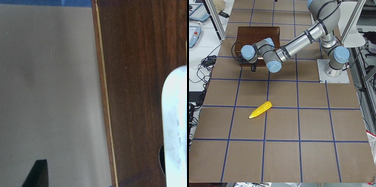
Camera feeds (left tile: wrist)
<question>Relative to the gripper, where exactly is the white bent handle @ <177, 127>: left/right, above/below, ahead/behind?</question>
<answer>right 0.034 metres; up 0.039 metres; back 0.035 metres</answer>
